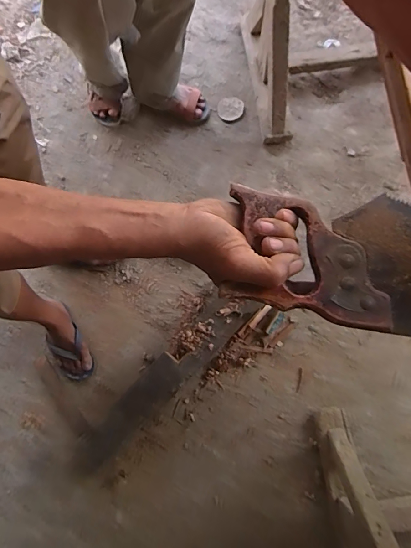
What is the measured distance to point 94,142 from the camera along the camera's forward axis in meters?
1.23

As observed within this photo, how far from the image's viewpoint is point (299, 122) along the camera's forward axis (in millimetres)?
1221

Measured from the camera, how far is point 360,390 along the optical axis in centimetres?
106.9

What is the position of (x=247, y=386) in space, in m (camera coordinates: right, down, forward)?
(0.124, 0.330, 1.075)

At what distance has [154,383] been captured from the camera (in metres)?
0.99

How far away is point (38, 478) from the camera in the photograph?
103.0 cm

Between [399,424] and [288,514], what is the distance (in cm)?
40.5

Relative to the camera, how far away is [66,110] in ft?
4.12

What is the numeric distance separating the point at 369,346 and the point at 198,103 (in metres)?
0.95

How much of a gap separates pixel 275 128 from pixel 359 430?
0.93 meters

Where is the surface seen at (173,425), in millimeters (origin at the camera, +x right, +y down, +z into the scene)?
(-93, 439, 1064)

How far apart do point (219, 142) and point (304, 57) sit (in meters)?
0.37

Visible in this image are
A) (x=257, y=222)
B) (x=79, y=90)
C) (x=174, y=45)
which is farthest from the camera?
(x=79, y=90)

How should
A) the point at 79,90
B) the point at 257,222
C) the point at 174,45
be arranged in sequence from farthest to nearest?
the point at 79,90, the point at 174,45, the point at 257,222

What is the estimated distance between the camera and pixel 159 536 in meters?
0.99

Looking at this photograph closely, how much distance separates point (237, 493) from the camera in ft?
3.38

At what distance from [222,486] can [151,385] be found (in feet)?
1.16

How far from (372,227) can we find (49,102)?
50.46 inches

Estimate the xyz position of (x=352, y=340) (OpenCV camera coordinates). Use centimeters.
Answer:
(44.1, 20.0, 109.5)

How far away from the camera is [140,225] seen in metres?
0.34

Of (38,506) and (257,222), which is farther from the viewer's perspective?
(38,506)

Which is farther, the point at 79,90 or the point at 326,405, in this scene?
the point at 79,90
